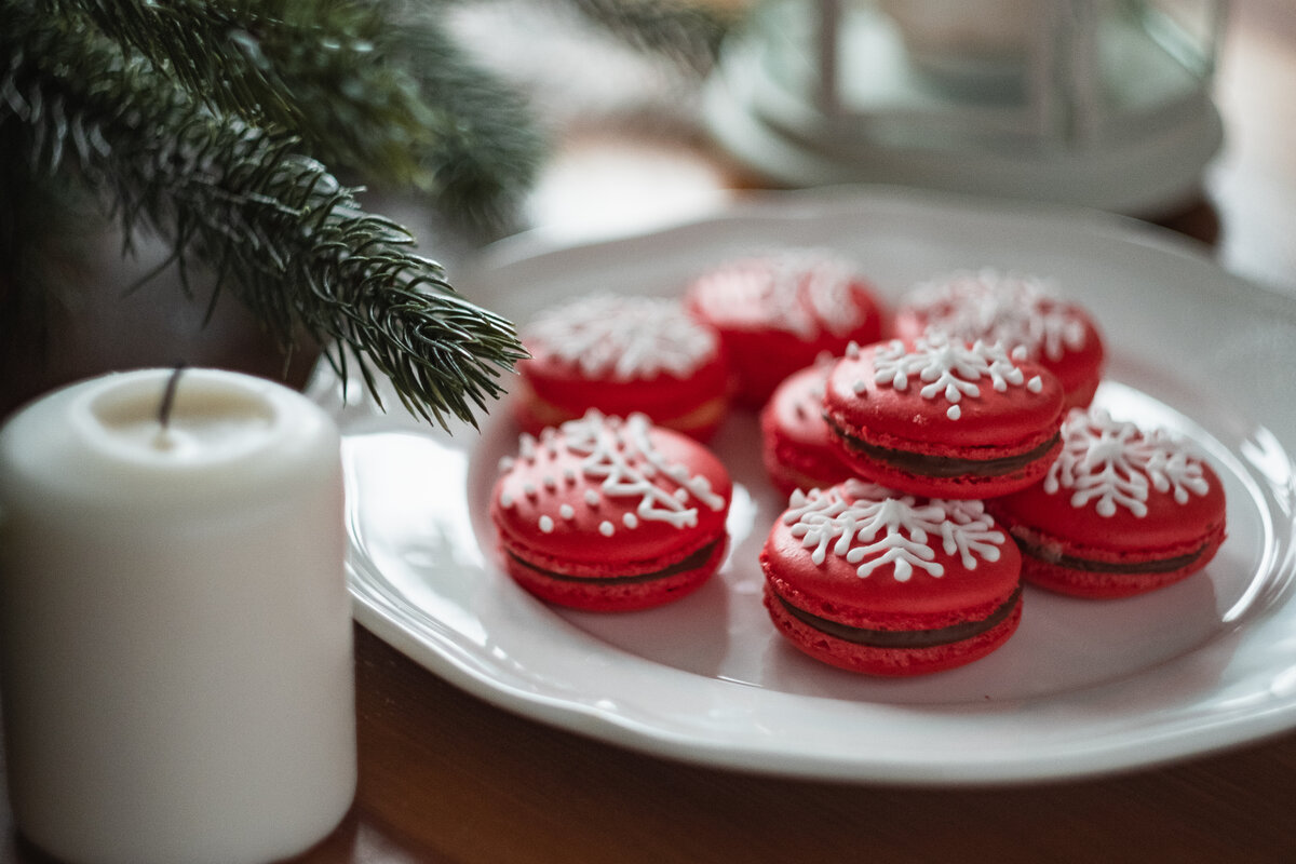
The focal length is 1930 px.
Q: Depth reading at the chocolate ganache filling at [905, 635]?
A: I'd say 13.3 inches.
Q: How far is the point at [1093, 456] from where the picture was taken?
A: Estimated at 14.5 inches.
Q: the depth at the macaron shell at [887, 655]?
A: It's roughly 13.4 inches from the lens.
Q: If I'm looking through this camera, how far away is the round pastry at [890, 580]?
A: I'd estimate 13.3 inches.
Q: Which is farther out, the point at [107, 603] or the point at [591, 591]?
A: My answer is the point at [591, 591].
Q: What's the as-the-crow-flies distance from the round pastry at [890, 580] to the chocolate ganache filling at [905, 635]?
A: approx 0.4 inches
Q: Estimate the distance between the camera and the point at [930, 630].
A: Roughly 13.3 inches from the viewpoint.
